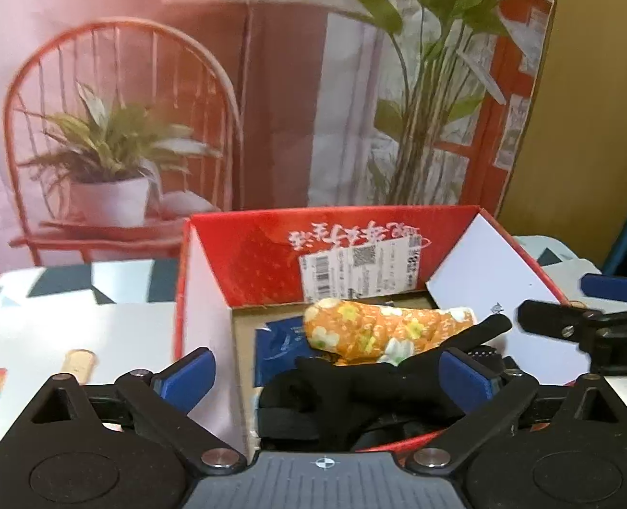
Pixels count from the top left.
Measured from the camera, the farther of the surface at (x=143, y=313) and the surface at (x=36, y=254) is the surface at (x=36, y=254).
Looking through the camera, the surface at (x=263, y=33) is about 452 mm away.
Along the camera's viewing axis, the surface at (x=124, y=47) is 393 mm out.
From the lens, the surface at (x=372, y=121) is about 561 mm away.
